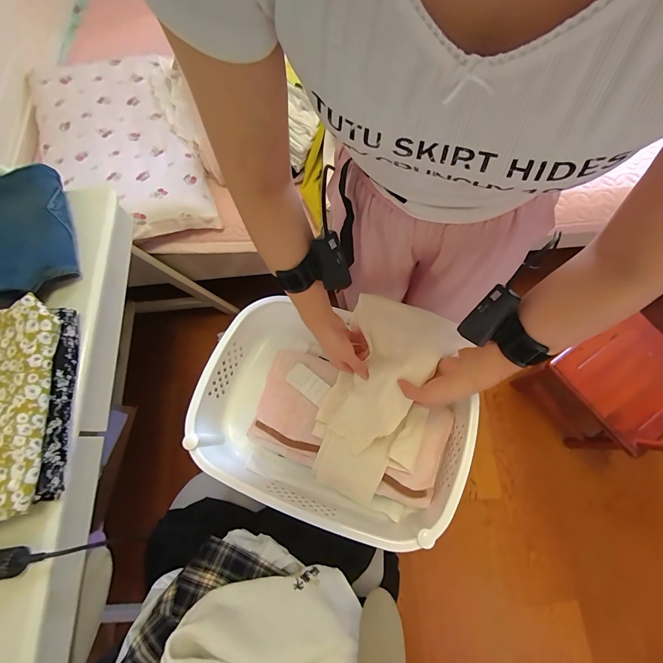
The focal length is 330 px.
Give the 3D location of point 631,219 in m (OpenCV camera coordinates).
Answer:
(0.243, -0.091, 0.258)

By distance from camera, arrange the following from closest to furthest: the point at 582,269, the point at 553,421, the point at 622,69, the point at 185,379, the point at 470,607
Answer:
the point at 622,69, the point at 582,269, the point at 470,607, the point at 553,421, the point at 185,379

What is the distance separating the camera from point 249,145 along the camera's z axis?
11.81 inches

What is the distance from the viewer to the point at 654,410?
83.0cm

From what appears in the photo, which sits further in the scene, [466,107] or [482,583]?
[482,583]

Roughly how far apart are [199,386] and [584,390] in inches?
38.56

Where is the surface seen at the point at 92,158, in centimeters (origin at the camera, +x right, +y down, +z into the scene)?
(-62.8, -45.6, 89.5)

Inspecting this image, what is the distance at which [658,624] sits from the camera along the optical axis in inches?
35.93

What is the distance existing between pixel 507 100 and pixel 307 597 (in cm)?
76.2

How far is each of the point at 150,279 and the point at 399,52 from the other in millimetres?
1081

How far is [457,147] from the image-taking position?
0.224m

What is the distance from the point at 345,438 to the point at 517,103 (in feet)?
1.544

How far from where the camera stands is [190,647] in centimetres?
51.6

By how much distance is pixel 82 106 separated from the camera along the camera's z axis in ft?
3.079

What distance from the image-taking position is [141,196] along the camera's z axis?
84.4 cm

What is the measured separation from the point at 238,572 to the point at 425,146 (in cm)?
74.3

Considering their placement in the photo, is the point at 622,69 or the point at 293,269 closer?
the point at 622,69

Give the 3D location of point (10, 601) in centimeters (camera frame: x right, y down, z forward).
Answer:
(-43.6, 36.7, 46.2)

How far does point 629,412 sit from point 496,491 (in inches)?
17.48

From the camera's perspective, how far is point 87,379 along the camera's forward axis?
1.865ft

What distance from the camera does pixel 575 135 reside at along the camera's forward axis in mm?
192

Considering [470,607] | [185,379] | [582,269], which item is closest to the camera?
[582,269]
